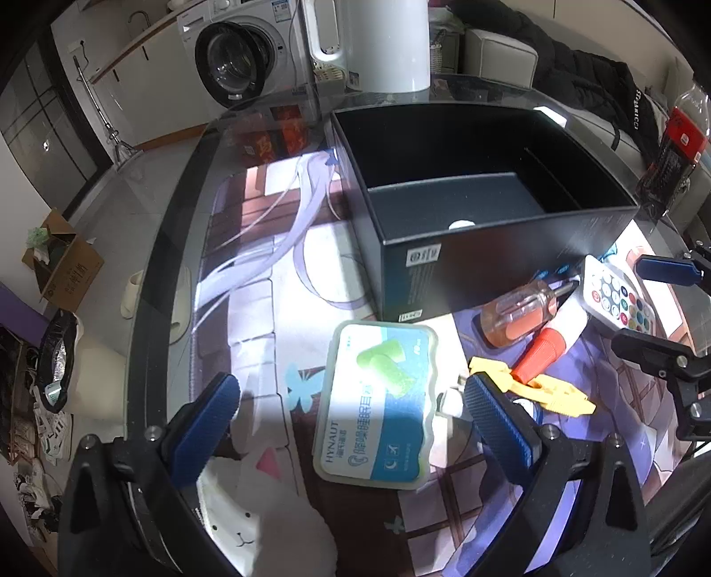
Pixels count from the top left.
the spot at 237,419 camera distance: 131 mm
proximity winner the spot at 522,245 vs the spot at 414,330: the spot at 522,245
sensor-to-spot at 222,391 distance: 93 mm
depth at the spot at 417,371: 120 mm
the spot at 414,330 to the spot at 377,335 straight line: 18 mm
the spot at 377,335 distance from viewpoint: 130 mm
